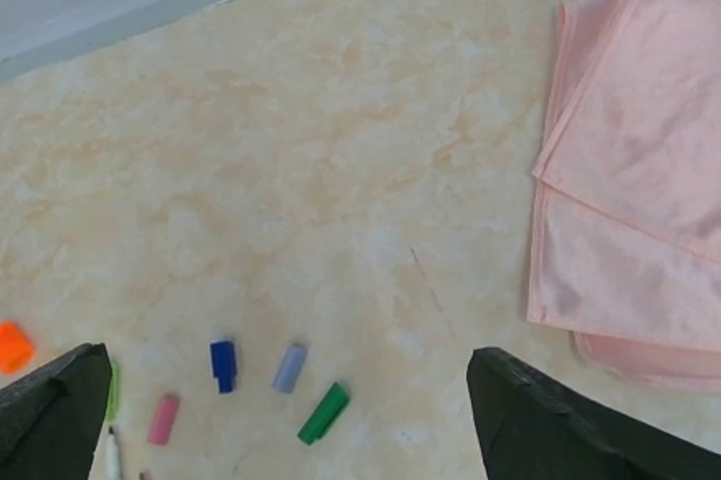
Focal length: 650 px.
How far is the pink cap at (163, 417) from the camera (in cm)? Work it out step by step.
Real span ≈ 3.4 cm
Edge pixels: (156, 443), (171, 392)
Span in pixels = √((171 - 156)² + (443 - 392)²) = 53 px
Depth = focal length · real span / span in pixels = 650 · 3.4 / 53 = 41.7 cm
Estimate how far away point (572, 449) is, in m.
0.10
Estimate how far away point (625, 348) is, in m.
0.38
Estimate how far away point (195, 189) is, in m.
0.47
